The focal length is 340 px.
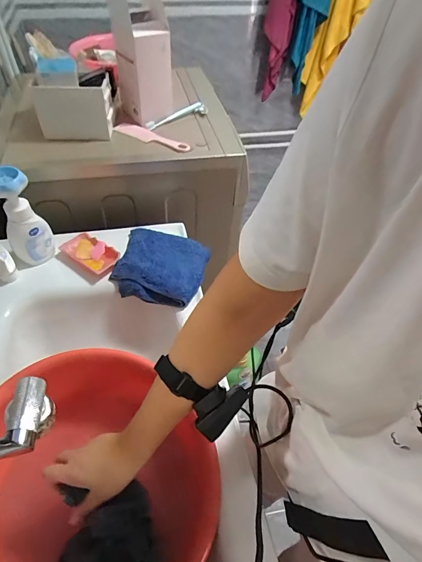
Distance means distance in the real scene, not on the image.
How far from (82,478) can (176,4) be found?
5.962 feet

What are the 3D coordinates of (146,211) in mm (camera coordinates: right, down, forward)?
(-171, -174, 906)

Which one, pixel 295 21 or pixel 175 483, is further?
pixel 295 21

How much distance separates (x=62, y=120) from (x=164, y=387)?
0.861 m

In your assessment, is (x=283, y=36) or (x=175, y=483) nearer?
(x=175, y=483)

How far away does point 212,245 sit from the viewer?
0.993 meters

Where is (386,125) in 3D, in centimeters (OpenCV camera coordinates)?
(9.4, -8.2, 20.2)

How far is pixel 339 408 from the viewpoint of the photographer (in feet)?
0.899

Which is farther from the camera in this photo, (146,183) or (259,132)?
(259,132)

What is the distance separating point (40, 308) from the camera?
0.659m

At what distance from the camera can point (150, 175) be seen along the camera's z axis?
82.3cm

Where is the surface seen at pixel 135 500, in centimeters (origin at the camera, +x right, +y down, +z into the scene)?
(-9.4, 27.4, 38.8)

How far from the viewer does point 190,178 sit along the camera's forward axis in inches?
33.60

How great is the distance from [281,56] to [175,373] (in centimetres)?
207.0

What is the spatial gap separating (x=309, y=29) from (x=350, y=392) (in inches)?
85.39

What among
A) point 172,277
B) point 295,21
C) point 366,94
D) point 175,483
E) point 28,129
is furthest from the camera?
point 295,21

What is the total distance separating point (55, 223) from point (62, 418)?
511mm

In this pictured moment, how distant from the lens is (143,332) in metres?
0.775

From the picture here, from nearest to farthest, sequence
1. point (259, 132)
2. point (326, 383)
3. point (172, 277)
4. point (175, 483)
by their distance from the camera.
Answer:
point (326, 383) < point (175, 483) < point (172, 277) < point (259, 132)

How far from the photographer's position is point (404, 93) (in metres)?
0.192

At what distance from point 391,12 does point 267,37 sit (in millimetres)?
2010

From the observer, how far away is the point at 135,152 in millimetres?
808

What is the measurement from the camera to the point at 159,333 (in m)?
0.788
